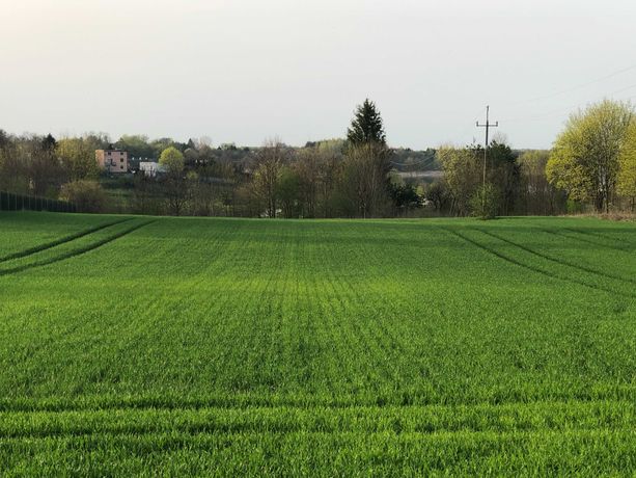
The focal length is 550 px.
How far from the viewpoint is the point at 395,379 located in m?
8.62

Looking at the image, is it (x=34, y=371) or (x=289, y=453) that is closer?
(x=289, y=453)

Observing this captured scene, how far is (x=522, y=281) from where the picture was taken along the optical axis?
23.2m

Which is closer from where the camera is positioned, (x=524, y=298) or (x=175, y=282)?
(x=524, y=298)

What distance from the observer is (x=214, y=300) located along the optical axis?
54.9ft

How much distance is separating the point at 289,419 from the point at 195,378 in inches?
105

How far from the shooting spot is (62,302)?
1602 centimetres

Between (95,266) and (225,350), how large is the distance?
18.7 m

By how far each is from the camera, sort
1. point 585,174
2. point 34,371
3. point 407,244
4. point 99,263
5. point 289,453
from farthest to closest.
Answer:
point 585,174 → point 407,244 → point 99,263 → point 34,371 → point 289,453

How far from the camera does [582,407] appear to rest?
7023mm

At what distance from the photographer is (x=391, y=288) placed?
2020 centimetres

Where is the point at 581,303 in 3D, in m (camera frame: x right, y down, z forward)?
(7.95, 1.96, 16.47)

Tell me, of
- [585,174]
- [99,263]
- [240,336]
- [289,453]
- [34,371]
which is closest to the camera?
[289,453]

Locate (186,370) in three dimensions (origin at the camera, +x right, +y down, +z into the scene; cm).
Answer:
(-219, 218, 905)

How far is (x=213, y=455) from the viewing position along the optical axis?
5.43 meters

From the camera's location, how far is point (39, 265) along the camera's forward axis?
26.4 meters

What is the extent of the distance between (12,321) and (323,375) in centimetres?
840

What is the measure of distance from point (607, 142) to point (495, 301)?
6377 cm

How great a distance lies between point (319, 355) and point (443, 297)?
8372mm

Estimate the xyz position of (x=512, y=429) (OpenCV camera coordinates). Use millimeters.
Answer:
(2220, 2179, 6246)

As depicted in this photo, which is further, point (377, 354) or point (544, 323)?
point (544, 323)

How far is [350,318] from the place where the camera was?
14102 mm

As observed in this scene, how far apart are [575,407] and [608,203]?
72.1 metres
